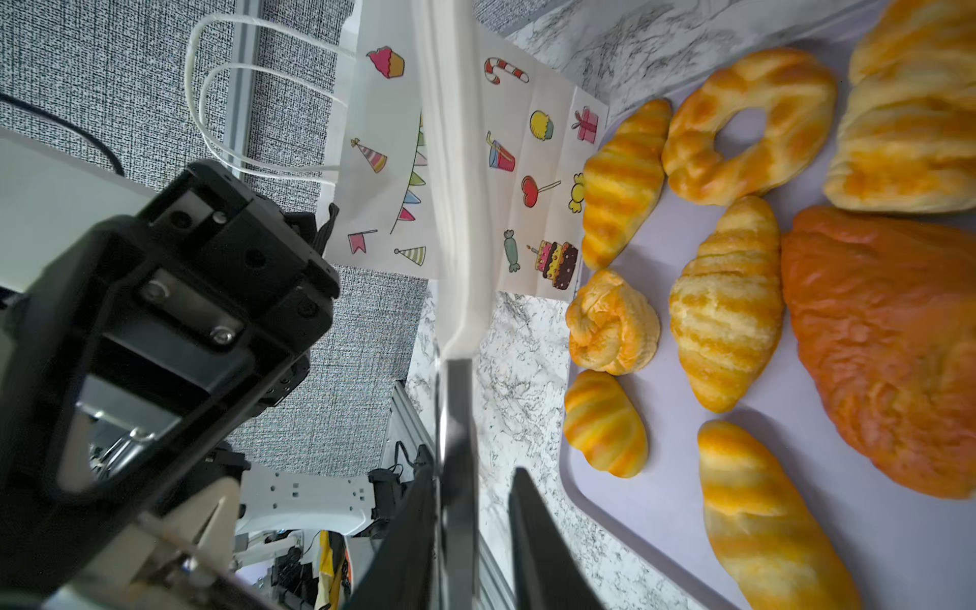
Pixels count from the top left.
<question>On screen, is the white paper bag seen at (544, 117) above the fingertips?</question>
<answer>yes</answer>
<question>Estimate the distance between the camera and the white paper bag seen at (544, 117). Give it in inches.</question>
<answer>13.4 in</answer>
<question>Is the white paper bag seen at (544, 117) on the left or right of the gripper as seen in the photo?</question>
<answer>right</answer>
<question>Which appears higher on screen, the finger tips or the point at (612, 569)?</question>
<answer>the finger tips</answer>
